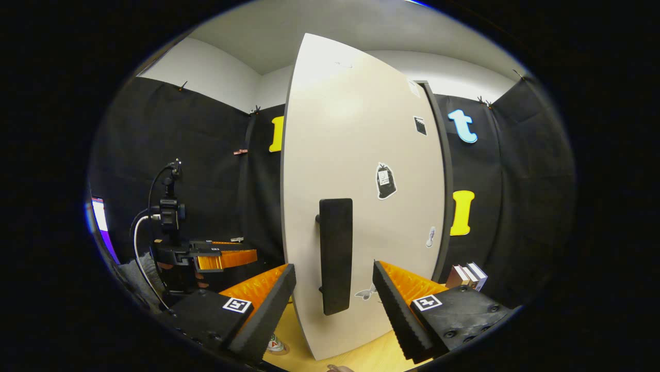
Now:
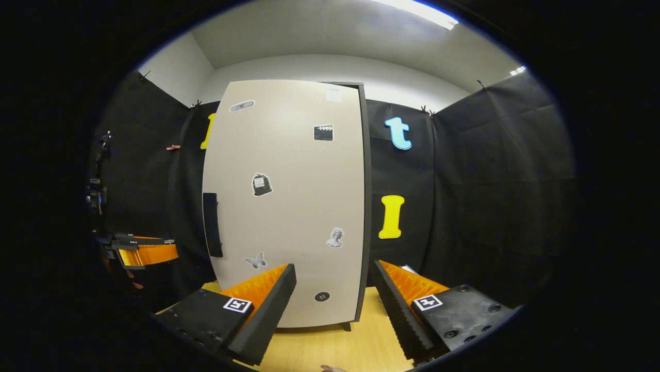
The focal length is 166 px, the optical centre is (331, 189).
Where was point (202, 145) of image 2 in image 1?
[271, 148]
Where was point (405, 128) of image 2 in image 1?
[468, 120]
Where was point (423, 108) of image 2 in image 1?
[479, 99]
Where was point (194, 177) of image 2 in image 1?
[266, 180]
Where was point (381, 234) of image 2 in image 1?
[452, 231]
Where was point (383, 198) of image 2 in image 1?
[455, 194]
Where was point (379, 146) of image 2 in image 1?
[448, 141]
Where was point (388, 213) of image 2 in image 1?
[458, 209]
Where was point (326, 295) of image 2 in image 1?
hidden
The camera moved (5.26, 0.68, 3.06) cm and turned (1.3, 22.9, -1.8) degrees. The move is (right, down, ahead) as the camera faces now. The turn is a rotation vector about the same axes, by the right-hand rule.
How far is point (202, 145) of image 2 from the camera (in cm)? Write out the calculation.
In image 1: (271, 148)
Lens distortion: too large to triangulate
Depth ≈ 77.3 cm
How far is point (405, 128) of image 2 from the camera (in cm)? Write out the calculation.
In image 1: (468, 120)
Lens distortion: too large to triangulate
Depth ≈ 91.7 cm
